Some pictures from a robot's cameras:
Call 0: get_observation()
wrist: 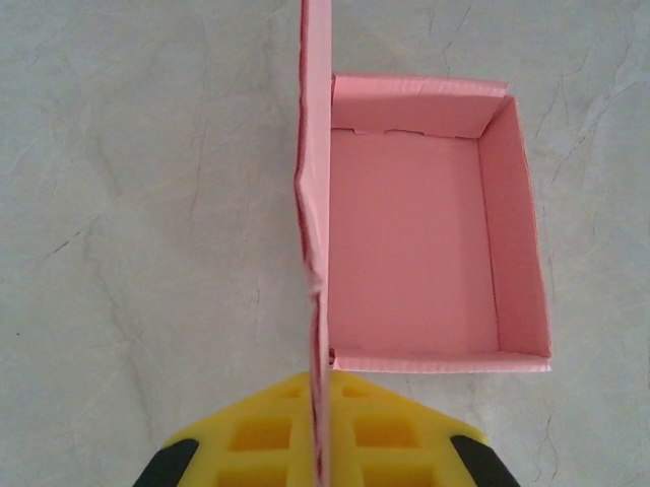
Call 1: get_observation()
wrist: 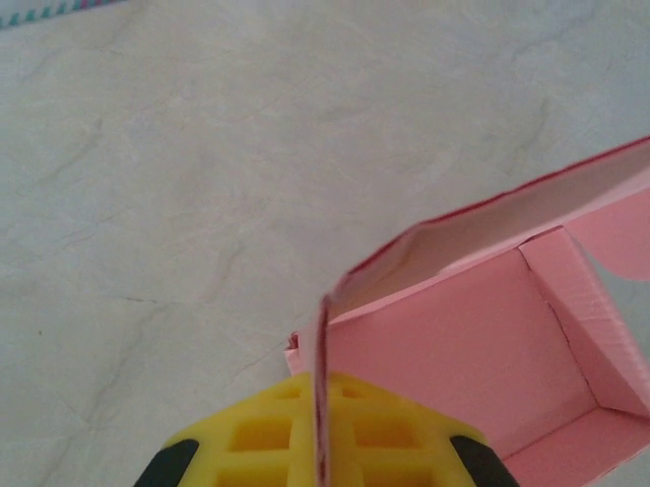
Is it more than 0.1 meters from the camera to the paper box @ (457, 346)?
Yes.
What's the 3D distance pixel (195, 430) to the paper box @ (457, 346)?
Approximately 0.181 meters.
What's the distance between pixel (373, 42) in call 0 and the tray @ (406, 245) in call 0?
Approximately 0.144 meters.
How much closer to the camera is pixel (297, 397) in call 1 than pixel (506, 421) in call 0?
0.145 meters.
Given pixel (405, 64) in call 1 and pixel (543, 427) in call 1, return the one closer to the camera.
Pixel (543, 427) in call 1.
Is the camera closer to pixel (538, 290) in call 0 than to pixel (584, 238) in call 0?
Yes.
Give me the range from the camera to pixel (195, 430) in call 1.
Approximately 0.066 meters.
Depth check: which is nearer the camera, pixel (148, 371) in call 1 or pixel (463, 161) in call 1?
Pixel (148, 371) in call 1.
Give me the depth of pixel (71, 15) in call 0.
Approximately 0.258 meters.
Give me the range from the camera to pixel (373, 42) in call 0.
Approximately 0.272 meters.
